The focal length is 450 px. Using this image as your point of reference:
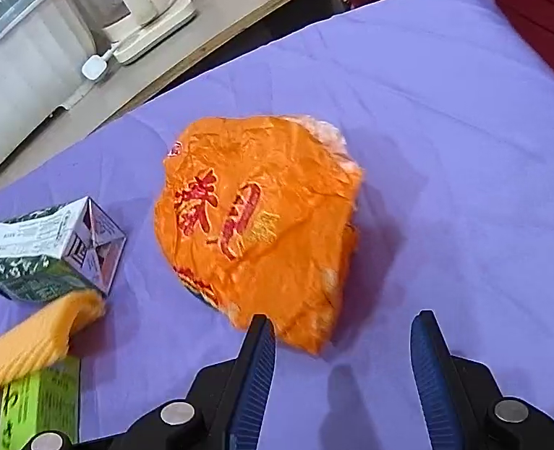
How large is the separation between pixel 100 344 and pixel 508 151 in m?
0.234

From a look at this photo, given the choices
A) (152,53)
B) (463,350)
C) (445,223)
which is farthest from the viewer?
(152,53)

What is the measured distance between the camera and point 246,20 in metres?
0.520

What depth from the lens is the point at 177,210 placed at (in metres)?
0.224

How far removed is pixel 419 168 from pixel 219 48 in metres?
0.403

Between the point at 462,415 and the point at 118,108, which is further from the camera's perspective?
the point at 118,108

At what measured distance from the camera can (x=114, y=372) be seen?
8.46 inches

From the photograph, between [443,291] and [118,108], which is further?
[118,108]

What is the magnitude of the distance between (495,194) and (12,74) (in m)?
0.623

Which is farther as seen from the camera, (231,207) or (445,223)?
(231,207)

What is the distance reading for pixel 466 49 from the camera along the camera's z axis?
9.52 inches

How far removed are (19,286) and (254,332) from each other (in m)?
0.224

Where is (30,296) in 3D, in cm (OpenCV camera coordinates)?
(-16.7, 4.7, 26.6)

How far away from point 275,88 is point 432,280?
0.620 feet

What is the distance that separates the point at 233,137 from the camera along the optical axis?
0.211m

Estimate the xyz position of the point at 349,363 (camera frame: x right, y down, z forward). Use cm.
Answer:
(2.7, 5.3, 16.3)

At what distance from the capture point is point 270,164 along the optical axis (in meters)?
0.193

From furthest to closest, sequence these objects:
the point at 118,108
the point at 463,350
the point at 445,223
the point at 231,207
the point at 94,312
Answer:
the point at 118,108 → the point at 94,312 → the point at 231,207 → the point at 445,223 → the point at 463,350

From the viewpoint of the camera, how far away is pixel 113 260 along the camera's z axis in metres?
0.266

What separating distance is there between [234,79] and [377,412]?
274 millimetres

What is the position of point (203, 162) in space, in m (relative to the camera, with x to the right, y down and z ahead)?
(-0.037, -0.031, 0.222)

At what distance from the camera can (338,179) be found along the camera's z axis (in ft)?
0.503

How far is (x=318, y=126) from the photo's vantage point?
0.178 m
